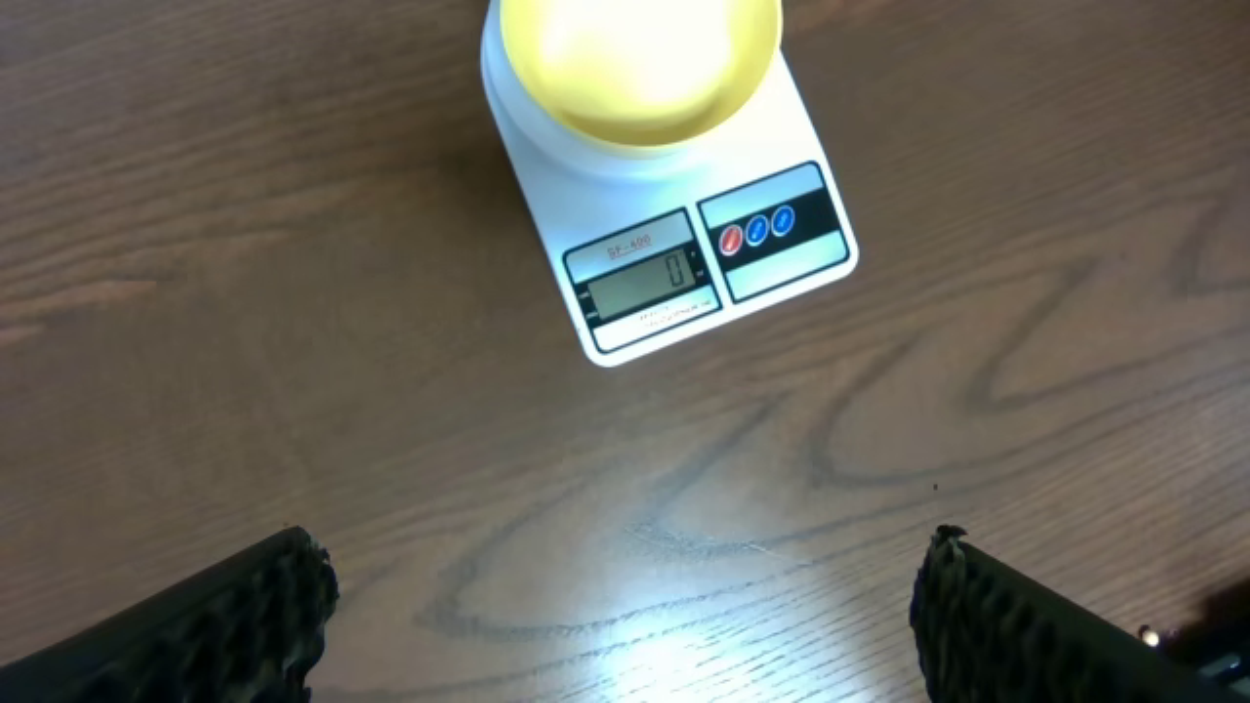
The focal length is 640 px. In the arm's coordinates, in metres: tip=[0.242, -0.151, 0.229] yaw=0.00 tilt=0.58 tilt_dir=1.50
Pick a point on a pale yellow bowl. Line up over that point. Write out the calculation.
Pale yellow bowl: at (635, 71)
Where the gripper would land: (605, 470)
Error right in the picture ≈ 0.011 m
Error up in the picture ≈ 0.192 m
Picture right, in the arm's axes = (cos(yaw), sin(yaw)) = (cos(0.00), sin(0.00)) = (1.000, 0.000)
Picture up, in the arm's axes = (-sin(yaw), cos(yaw)) = (0.000, 1.000)
Move = error right × picture right + error up × picture up = 0.011 × (1.000, 0.000) + 0.192 × (0.000, 1.000) = (0.011, 0.192) m
Goal = tip + move = (0.242, -0.151) + (0.011, 0.192) = (0.253, 0.041) m
Length of the move = √(0.011² + 0.192²) = 0.192 m
Already lined up (within 0.02 m)? 0.192 ≥ 0.02, so no
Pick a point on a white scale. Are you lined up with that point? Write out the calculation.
White scale: at (672, 274)
Where the gripper would land: (605, 470)
Error right in the picture ≈ 0.032 m
Error up in the picture ≈ 0.099 m
Picture right, in the arm's axes = (cos(yaw), sin(yaw)) = (cos(0.00), sin(0.00)) = (1.000, 0.000)
Picture up, in the arm's axes = (-sin(yaw), cos(yaw)) = (0.000, 1.000)
Move = error right × picture right + error up × picture up = 0.032 × (1.000, 0.000) + 0.099 × (0.000, 1.000) = (0.032, 0.099) m
Goal = tip + move = (0.242, -0.151) + (0.032, 0.099) = (0.274, -0.052) m
Length of the move = √(0.032² + 0.099²) = 0.104 m
Lined up (within 0.02 m)? 0.104 ≥ 0.02, so no
